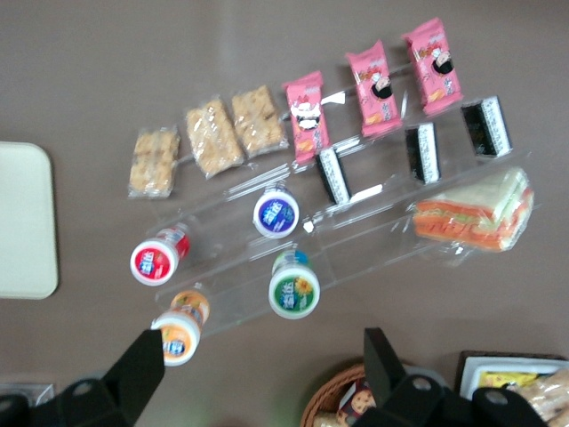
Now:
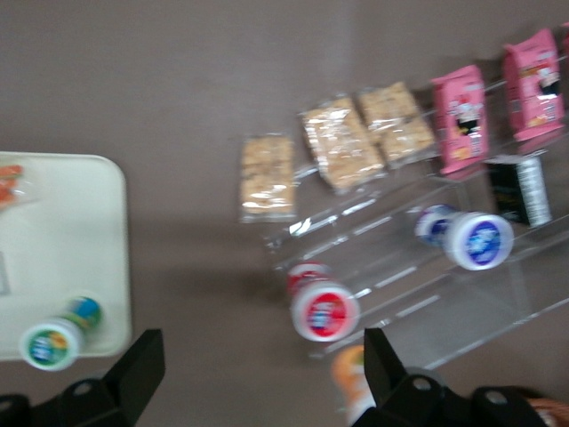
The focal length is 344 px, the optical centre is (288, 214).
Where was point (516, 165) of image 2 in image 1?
[319, 156]
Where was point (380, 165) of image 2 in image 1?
[238, 154]
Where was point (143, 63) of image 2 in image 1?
[63, 73]
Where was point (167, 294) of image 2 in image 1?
[86, 254]
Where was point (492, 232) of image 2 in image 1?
[279, 206]
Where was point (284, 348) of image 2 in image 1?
hidden
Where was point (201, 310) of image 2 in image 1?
[112, 267]
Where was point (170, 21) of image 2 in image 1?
[82, 41]
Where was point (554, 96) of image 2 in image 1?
[387, 97]
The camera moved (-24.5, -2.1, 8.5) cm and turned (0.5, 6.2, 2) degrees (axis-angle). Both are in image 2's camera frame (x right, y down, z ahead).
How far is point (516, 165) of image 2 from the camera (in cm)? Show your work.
In image 1: (319, 156)
Lens distortion: small
Corrected for the turn = (319, 156) rotated by (-0.5, -6.2, -2) degrees = (280, 159)
Disparity in x = 280 - 516 = -236 px
Pixels from centre = 280 - 288 = -8 px
Depth = (focal length * move right - pixels from centre * move ahead) / disparity = (344 * (-24.5) - (-8) * 8.5) / (-236) = (-8428 - (-68)) / (-236) = -8360 / (-236) = 35.4 cm
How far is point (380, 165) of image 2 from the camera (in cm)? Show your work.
In image 1: (238, 154)
Lens distortion: small
Corrected for the turn = (238, 154) rotated by (-0.5, -6.2, -2) degrees = (197, 158)
Disparity in x = 197 - 380 = -183 px
Pixels from centre = 197 - 288 = -91 px
Depth = (focal length * move right - pixels from centre * move ahead) / disparity = (344 * (-24.5) - (-91) * 8.5) / (-183) = (-8428 - (-773.5)) / (-183) = -7654.5 / (-183) = 41.8 cm
